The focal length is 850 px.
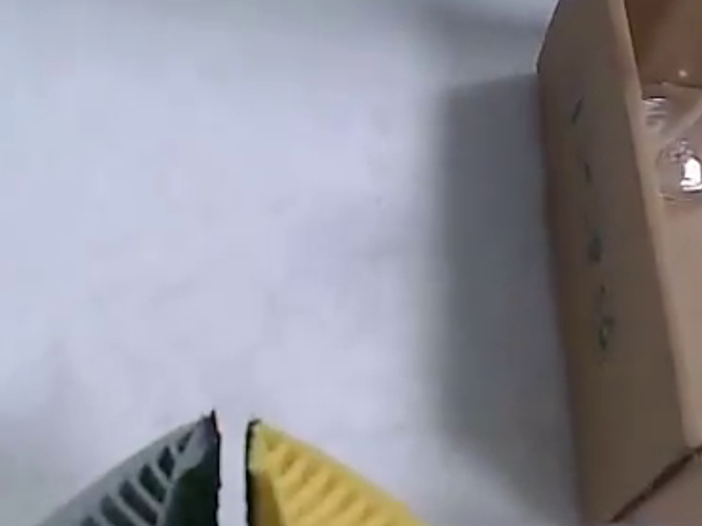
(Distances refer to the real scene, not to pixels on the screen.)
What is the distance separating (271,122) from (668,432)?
0.468ft

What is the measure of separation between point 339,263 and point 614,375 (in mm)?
75

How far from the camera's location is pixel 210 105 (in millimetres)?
253

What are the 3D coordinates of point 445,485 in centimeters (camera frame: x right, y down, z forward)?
(2.1, 5.0, 19.6)

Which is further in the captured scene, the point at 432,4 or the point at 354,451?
the point at 432,4

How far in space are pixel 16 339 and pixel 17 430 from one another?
2.4cm

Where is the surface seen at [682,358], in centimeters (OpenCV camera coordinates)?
(6.0, 1.7, 16.0)

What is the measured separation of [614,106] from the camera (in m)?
0.209

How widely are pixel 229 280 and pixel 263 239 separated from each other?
16 mm

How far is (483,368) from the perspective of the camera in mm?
214

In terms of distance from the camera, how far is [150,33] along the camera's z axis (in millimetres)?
268

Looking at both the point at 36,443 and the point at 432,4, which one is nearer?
the point at 36,443

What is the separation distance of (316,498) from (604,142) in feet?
0.436

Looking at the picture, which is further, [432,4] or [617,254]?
[432,4]

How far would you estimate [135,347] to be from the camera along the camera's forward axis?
0.676ft

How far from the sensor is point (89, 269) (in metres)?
0.217

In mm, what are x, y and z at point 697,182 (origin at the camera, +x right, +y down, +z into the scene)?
(98, -23, 252)

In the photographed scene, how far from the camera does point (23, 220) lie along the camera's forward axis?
223 mm

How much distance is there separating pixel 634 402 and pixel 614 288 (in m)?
0.029

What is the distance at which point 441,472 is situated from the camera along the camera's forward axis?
198mm

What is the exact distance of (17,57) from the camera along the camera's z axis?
0.256 metres
